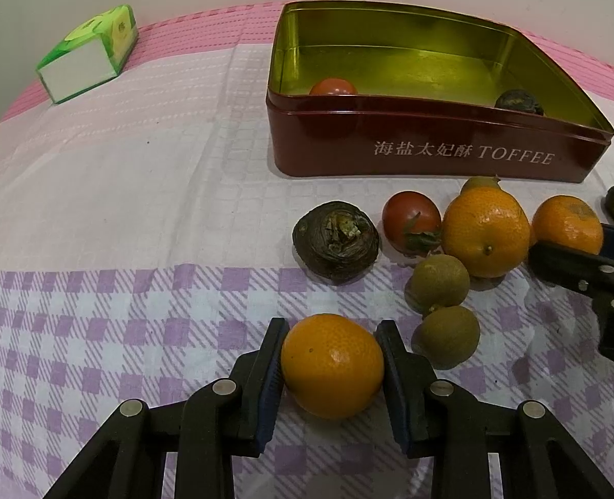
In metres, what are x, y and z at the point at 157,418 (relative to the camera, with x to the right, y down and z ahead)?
(-0.042, 0.047, 0.071)

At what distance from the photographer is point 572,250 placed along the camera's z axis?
10.3cm

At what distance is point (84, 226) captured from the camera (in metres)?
0.161

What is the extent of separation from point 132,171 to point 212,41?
7.89 inches

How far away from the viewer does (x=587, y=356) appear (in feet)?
0.350

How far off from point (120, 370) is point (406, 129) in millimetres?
178

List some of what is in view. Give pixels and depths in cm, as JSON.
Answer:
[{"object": "smooth orange mandarin", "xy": [333, 366], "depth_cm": 8.6}]

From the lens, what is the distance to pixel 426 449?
6.3 cm

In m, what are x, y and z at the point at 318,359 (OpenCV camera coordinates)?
(0.003, 0.032, 0.087)

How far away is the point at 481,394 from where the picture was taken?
0.108 metres

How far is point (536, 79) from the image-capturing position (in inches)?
7.91

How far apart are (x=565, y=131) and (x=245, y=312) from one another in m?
0.202

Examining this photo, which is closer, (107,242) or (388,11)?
(107,242)

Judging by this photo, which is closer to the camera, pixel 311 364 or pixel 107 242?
pixel 311 364

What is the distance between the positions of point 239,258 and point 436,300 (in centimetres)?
8.9

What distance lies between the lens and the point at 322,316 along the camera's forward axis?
3.94 inches

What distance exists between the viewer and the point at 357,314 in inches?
5.09

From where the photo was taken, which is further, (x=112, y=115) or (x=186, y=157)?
(x=112, y=115)
